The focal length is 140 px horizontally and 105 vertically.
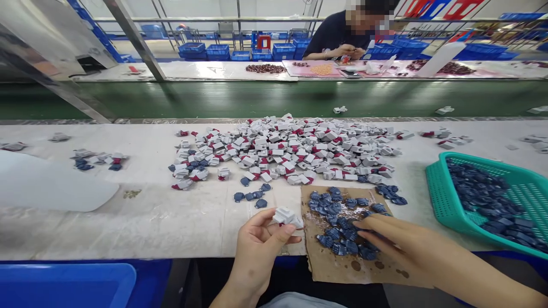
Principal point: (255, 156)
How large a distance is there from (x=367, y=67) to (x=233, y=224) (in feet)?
3.714

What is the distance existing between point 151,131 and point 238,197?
1.181 ft

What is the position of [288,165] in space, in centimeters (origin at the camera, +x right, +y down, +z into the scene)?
(6.9, 2.6, 28.1)

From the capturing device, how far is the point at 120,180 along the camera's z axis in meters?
0.293

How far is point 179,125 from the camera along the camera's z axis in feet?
1.370

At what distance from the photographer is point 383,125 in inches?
16.29

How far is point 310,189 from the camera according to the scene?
279mm

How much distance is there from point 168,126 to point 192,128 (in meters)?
0.076

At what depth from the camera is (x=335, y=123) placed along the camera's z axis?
0.374 m

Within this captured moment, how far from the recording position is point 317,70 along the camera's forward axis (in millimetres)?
769

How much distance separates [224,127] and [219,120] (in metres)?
0.048

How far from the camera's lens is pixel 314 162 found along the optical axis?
0.955 ft

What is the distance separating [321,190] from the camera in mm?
276

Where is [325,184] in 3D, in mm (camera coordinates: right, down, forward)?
(150, 79, 287)

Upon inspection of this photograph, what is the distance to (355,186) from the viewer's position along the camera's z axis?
0.945 feet

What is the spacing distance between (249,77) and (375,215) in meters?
0.847

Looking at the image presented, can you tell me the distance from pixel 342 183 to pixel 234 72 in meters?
0.887

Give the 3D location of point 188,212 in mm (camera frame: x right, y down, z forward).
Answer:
(-122, 137, 246)
